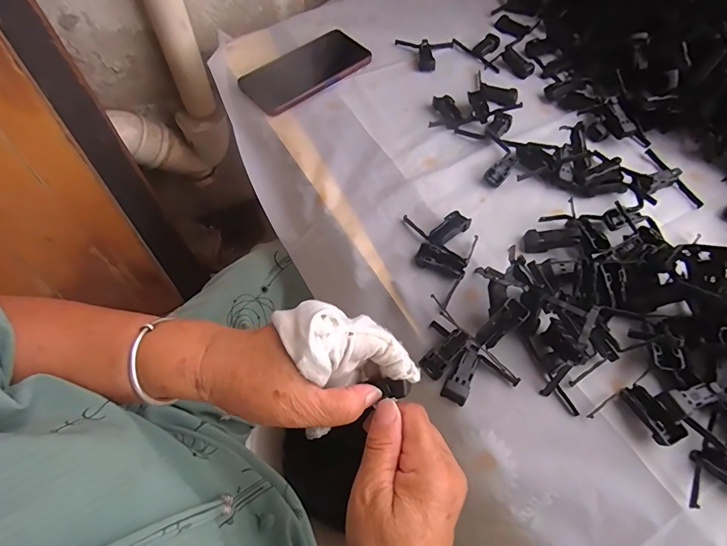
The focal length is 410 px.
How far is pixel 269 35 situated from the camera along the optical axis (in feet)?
1.838

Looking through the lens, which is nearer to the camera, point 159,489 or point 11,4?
point 159,489

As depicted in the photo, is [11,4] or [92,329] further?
[11,4]

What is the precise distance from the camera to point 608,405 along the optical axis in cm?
33.3

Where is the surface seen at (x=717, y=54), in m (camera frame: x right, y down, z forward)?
(0.368, -0.227, 0.428)

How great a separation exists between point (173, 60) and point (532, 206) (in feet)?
1.816

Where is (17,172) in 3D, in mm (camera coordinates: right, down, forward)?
(-468, -136, 558)

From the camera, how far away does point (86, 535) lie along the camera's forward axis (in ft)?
0.617

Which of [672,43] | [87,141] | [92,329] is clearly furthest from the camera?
[87,141]

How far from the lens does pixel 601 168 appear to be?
0.435m

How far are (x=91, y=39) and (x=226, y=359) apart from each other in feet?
1.857

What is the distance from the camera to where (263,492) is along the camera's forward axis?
0.329 m

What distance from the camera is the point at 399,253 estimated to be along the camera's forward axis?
401 millimetres

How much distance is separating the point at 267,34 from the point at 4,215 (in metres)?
0.453

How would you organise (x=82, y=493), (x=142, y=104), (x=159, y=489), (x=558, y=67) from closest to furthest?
(x=82, y=493), (x=159, y=489), (x=558, y=67), (x=142, y=104)

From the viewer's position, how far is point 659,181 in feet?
1.435

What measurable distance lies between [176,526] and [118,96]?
0.669 meters

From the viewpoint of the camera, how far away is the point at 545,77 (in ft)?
1.749

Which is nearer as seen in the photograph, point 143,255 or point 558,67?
point 558,67

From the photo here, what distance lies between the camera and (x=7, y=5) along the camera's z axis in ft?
1.561

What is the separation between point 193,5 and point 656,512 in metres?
0.789

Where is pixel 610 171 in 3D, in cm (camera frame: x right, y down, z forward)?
(25.7, -10.6, 42.8)
